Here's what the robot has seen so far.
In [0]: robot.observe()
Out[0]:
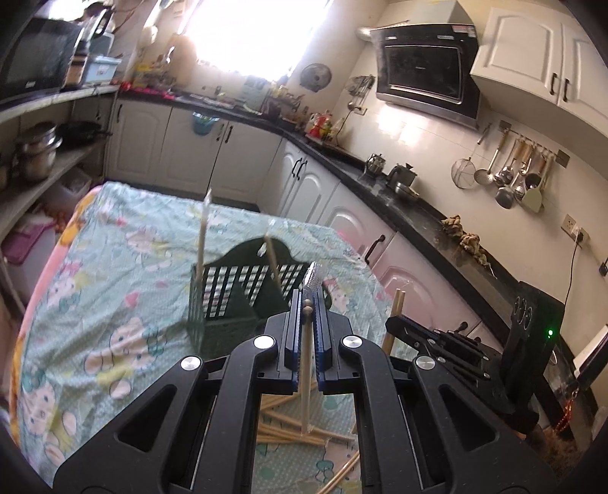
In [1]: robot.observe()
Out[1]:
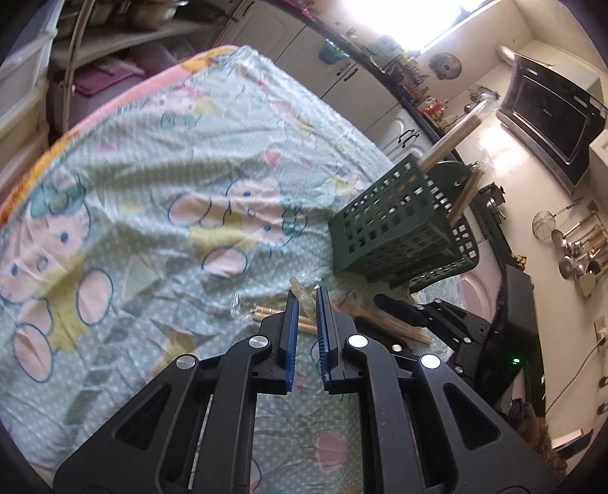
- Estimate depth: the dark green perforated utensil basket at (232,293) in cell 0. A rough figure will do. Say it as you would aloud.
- twenty-nine centimetres
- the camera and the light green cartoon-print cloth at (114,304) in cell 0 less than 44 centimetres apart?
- yes
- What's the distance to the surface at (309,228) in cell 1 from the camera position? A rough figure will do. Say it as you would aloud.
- twenty-four centimetres
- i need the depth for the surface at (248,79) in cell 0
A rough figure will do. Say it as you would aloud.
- one hundred sixty-six centimetres
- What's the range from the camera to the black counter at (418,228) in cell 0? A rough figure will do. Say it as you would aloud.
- sixty-six centimetres
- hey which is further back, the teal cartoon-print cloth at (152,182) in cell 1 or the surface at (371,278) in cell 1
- the surface at (371,278) in cell 1
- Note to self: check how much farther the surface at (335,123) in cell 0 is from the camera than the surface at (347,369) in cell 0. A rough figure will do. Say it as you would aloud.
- one hundred ninety-one centimetres
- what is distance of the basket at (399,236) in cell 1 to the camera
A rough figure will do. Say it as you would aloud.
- eighteen centimetres
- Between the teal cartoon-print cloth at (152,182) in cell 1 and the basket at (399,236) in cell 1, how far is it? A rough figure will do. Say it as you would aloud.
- twenty centimetres
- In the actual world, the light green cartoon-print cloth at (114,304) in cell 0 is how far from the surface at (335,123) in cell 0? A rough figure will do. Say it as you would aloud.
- two hundred eighteen centimetres
